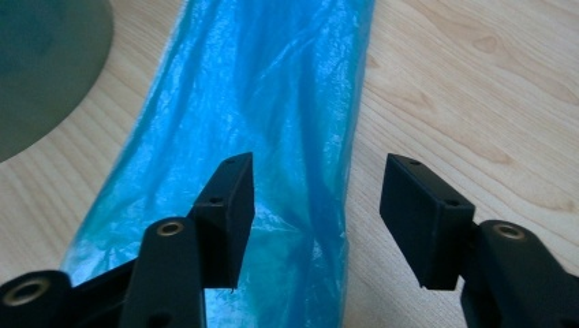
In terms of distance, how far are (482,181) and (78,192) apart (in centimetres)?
19.0

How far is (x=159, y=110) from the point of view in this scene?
0.15 meters

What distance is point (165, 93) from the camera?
15.4 cm

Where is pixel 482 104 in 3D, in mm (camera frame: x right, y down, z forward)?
(104, -32, 158)

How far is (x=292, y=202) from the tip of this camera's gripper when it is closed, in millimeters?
27

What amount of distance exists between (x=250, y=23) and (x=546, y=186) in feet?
0.57

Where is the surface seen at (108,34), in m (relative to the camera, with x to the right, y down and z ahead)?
(-0.099, -0.071, 0.162)

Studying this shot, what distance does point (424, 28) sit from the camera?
0.18m

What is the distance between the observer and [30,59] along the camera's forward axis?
0.12m

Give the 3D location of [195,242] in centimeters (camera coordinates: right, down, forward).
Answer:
(-2.0, 1.7, 6.2)

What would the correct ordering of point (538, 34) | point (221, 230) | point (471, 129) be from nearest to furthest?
point (221, 230)
point (471, 129)
point (538, 34)

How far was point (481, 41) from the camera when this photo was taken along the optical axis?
17.3cm

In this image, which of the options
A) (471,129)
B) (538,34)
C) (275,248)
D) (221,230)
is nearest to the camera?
(221,230)

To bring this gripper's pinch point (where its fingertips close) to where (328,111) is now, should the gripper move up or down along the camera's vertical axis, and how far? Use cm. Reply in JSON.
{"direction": "up", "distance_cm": 3.3}

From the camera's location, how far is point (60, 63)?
0.442 feet

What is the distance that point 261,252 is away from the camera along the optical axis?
128 mm

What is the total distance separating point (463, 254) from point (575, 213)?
113mm

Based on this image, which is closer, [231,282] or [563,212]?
[231,282]

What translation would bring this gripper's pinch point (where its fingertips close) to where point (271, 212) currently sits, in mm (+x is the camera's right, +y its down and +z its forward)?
(-17, 16, 22)

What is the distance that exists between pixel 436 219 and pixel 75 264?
0.451 feet

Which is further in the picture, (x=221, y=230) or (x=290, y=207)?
(x=290, y=207)

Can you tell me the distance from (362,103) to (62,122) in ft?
0.50

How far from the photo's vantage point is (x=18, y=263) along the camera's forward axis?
123 millimetres

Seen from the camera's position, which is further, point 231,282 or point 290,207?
point 290,207

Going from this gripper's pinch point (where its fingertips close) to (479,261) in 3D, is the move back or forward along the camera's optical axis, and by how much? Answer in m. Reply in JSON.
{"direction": "back", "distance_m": 0.049}

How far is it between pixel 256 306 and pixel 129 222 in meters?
0.07

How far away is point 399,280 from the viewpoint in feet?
0.41
